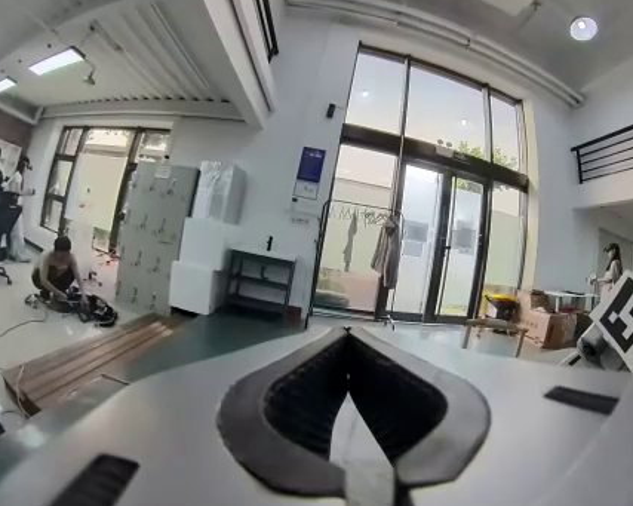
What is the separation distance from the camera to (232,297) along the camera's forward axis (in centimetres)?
254.8

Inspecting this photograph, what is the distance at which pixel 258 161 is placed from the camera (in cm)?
258.3

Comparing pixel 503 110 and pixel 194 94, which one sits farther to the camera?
pixel 503 110

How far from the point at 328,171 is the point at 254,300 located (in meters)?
1.760

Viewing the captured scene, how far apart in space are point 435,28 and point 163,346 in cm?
510.4

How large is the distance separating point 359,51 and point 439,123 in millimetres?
1767

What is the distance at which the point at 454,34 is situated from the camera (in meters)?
2.084

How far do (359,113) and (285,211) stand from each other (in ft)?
5.760

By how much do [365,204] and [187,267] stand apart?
2194 millimetres

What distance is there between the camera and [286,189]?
102.68 inches

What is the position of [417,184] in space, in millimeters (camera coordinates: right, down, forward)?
(1411, -942, 2835)

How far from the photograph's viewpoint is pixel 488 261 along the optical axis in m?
2.868

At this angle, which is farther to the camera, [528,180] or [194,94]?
[528,180]

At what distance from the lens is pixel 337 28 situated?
244.5cm

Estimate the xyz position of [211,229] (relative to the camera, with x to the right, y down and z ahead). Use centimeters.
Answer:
(-107.5, -22.1, 220.4)

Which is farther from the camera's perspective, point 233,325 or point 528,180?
point 528,180

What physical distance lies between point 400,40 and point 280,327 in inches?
172.25

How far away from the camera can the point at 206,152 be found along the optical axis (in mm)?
2578

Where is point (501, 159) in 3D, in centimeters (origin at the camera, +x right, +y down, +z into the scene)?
(308.2, -148.5, 277.1)

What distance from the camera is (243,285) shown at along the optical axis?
2647 millimetres

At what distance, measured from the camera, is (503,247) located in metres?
2.856
